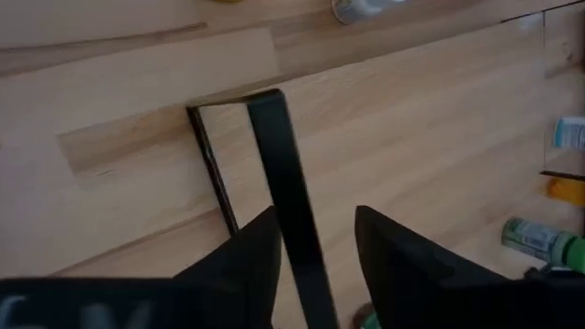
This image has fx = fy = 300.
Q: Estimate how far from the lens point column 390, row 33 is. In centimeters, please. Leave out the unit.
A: 31.1
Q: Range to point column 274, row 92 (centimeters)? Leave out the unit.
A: 8.3
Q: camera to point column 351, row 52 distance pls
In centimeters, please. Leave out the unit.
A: 29.5
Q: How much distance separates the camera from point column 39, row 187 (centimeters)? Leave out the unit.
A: 21.0
